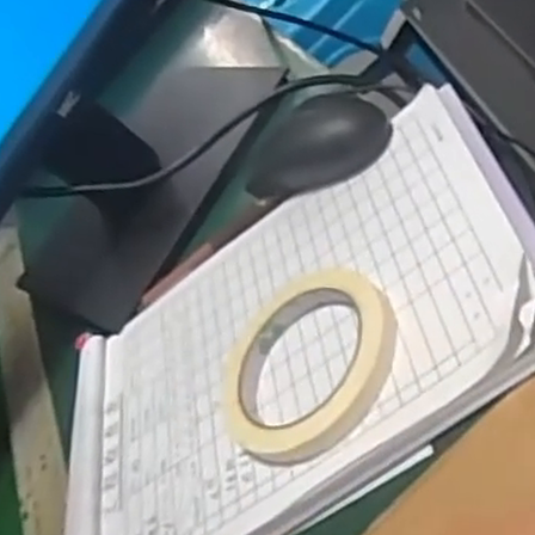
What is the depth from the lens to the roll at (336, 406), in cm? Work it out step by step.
Edges: (307, 274), (306, 460)
Actual span across the view: about 9.5 cm
Apparent span = sqrt((307 - 306)^2 + (460 - 274)^2) = 186 px
Focal length: about 870 px
Distance from the camera = focal length * actual span / apparent span = 870 * 9.5 / 186 = 44.4 cm
